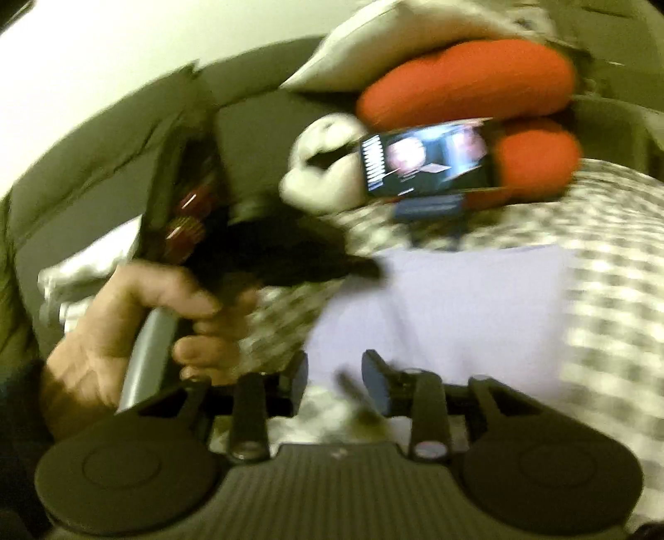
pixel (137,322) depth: 14.9cm.
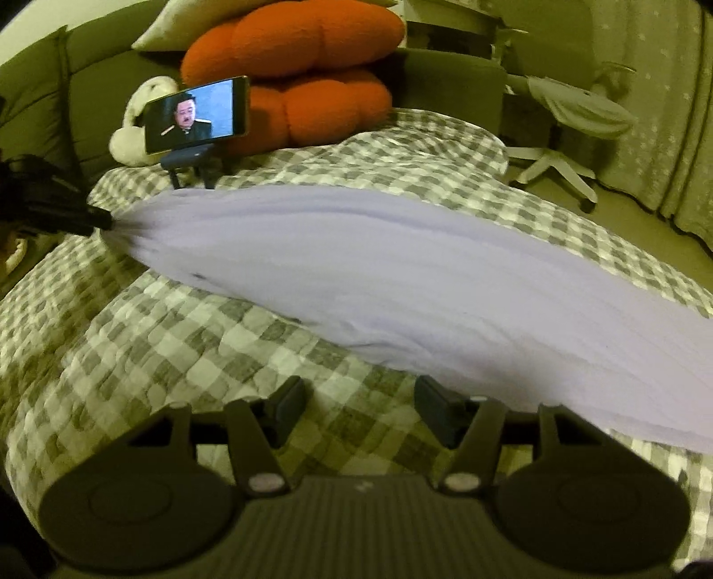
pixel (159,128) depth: 32.8cm.
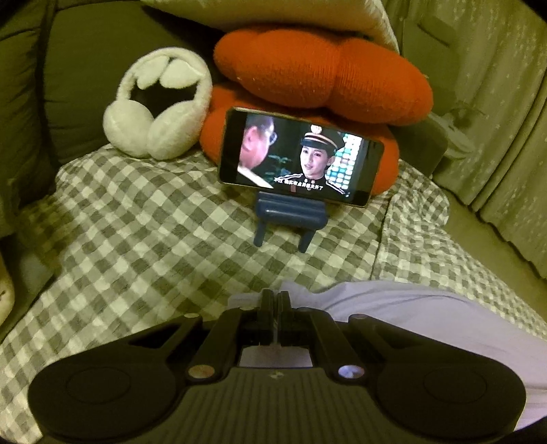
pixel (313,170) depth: 24.9cm.
